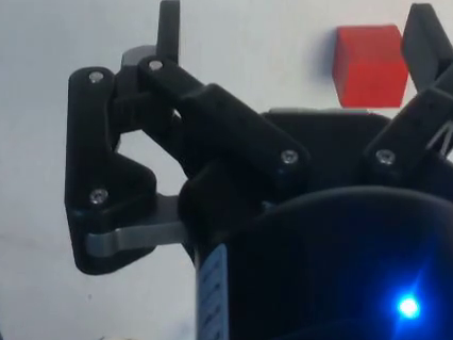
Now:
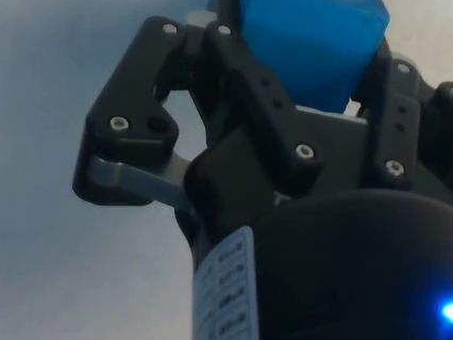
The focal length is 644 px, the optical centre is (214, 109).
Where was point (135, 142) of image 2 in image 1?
moved
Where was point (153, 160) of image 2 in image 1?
moved
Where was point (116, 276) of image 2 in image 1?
[126, 24]
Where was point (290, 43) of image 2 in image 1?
out of view
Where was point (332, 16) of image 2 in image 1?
out of view
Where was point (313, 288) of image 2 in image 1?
on the gripper
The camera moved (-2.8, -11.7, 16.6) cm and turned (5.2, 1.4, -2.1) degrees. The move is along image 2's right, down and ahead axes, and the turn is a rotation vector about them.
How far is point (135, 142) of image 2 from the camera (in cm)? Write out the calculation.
In image 1: it moved, so can't triangulate
Depth by eye ~ 15.2 cm
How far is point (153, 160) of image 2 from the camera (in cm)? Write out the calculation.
In image 1: it moved, so can't triangulate
Depth by eye ~ 15.6 cm
